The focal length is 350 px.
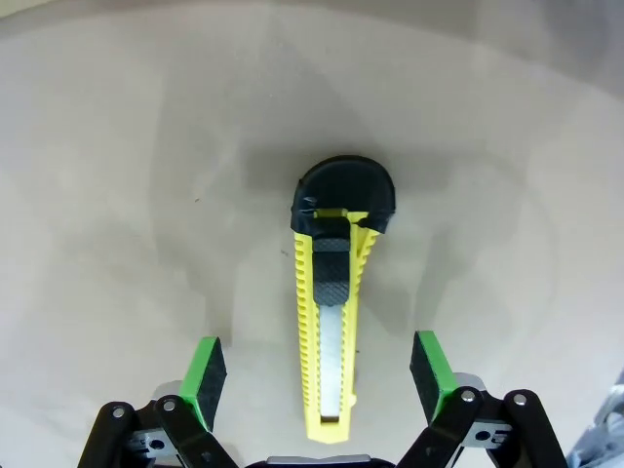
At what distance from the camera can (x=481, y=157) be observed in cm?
12.7

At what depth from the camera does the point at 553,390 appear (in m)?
0.18

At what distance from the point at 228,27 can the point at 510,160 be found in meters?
0.12

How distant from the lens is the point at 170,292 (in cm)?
14.5

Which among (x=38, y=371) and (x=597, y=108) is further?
(x=38, y=371)

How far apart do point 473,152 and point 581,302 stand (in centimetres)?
11.3

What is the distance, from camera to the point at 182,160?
0.13 meters

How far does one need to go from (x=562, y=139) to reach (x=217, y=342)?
171 mm

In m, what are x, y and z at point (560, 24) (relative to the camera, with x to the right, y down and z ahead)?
(0.109, -0.096, 0.106)

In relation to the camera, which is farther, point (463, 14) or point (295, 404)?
point (295, 404)

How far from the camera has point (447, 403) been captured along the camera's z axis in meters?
0.10

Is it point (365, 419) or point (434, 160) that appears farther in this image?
point (365, 419)

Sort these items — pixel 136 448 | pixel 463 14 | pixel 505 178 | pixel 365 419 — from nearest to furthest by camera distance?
pixel 136 448
pixel 463 14
pixel 505 178
pixel 365 419

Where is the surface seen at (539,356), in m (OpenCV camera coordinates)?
(0.129, 0.065, 0.165)

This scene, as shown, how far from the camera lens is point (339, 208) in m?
0.12

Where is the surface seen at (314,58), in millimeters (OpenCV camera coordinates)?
(1, -65, 115)

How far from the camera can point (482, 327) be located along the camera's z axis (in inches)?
6.10

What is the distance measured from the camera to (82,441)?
0.19 m

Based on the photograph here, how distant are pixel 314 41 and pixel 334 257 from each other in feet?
0.26

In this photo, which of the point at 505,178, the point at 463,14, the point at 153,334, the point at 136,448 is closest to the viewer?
the point at 136,448

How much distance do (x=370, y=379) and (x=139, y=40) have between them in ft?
0.60

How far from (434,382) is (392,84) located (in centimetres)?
10.4

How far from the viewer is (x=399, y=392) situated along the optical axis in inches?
6.59
